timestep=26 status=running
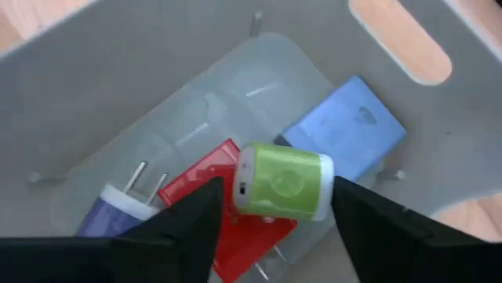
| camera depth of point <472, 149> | 10.2 centimeters |
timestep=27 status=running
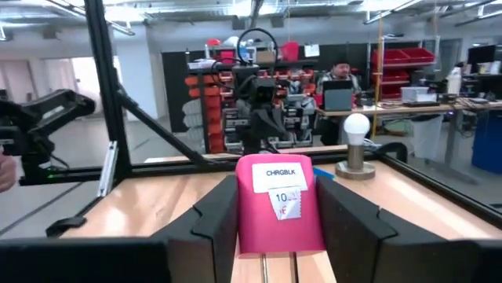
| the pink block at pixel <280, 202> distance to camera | 9.3 centimeters |
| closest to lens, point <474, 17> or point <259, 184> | Point <259, 184> |
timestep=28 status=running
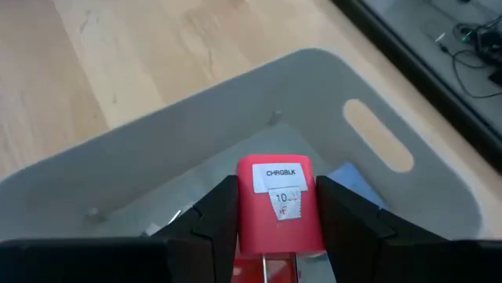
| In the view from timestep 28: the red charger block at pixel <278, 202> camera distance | 9.1 centimeters |
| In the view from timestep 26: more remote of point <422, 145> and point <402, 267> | Point <422, 145> |
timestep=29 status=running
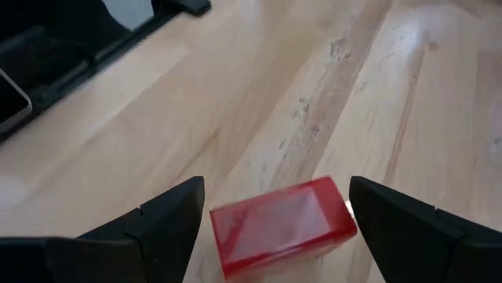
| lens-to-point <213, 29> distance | 24.3 centimeters |
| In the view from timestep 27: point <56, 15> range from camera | 421.7 centimeters |
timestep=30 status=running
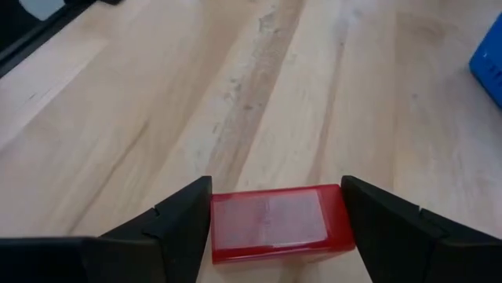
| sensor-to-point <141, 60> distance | 15.4 centimeters |
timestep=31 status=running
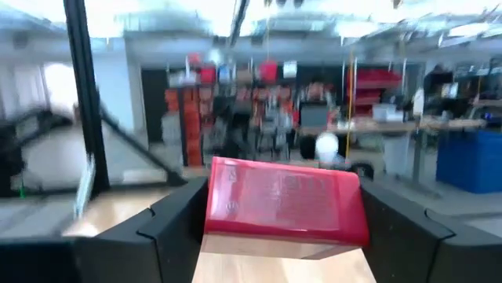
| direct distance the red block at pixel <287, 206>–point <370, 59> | 492.0 centimeters |
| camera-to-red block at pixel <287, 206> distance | 8.7 centimeters |
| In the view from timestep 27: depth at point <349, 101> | 213.8 centimeters |
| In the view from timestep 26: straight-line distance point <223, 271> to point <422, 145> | 11.1 centimeters |
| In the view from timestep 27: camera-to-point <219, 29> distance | 461.4 centimeters |
